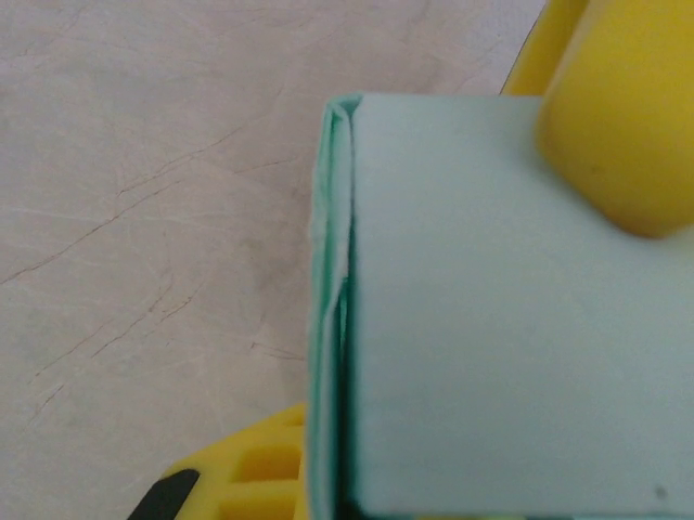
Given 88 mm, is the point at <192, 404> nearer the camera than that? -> No.
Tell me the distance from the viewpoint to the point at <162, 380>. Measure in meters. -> 0.113 m.
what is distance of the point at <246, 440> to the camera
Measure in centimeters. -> 7.1 cm.
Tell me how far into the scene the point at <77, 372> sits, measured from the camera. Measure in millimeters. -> 108 mm.
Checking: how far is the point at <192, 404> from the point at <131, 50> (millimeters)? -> 149 mm.
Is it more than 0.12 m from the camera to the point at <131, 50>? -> Yes.
